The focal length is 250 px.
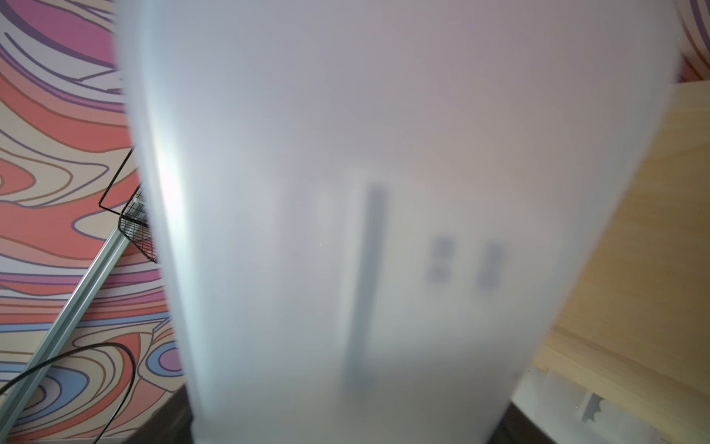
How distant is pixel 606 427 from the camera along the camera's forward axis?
0.247 meters

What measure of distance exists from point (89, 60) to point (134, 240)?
282 millimetres

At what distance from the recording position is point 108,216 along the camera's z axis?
0.456 m

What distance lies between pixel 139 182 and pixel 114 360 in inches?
14.50

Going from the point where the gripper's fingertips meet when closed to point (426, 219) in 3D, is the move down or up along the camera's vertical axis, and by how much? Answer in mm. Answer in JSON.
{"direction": "up", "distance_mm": 51}

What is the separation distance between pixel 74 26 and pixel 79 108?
0.110 meters

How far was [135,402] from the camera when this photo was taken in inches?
22.75

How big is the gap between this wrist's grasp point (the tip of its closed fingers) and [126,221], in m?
0.540

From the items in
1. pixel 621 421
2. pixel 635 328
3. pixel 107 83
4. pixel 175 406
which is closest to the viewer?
pixel 175 406

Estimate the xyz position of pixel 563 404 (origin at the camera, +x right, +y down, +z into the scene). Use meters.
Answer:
(0.241, 0.186, 0.271)

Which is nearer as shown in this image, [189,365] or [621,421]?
[189,365]

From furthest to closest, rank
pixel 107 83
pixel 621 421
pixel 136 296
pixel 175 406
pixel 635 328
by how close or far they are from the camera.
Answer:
1. pixel 136 296
2. pixel 107 83
3. pixel 621 421
4. pixel 635 328
5. pixel 175 406

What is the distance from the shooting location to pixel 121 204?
1.506 ft

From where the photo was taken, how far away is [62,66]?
1.236ft

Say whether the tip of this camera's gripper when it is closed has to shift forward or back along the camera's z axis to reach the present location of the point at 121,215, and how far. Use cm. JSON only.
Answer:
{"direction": "forward", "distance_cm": 35.3}

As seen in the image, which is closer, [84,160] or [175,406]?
[175,406]

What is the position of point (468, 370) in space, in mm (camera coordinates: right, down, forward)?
(48, 53, 94)

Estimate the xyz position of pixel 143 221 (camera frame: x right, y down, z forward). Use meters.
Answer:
(-0.380, -0.001, 0.472)

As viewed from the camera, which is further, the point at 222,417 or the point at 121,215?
the point at 121,215

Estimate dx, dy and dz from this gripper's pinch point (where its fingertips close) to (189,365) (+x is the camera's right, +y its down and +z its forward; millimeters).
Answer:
(-61, 2, 3)

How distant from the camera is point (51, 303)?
44.2 centimetres

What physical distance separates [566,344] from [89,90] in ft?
2.128

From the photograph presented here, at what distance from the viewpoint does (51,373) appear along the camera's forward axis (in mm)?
476

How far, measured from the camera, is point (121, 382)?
551mm

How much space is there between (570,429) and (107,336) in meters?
0.771

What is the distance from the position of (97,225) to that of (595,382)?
662 millimetres

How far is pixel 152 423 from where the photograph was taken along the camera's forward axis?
6.2 centimetres
